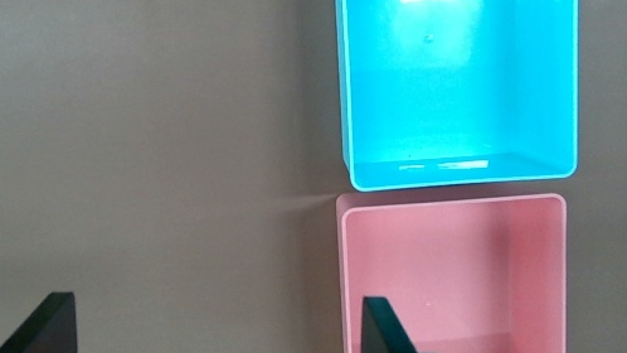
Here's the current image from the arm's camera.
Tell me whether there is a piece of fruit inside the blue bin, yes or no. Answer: No, no fruit can be seen inside the blue bin.
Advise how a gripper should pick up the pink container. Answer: Pinch one of its thin side walls at the rim and lift it slowly, keeping it level.
Shift needed to aim at the blue bin at (343, 27), excluding any forward motion? Answer: right: 10.7 cm, then up: 12.6 cm
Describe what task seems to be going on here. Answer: The gripper seems to be positioned over a surface with two open bins, perhaps for a pick-and-place or sorting task, though no item to move is in view.
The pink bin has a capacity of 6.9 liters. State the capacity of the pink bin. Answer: The pink bin has a capacity of 6.9 liters.
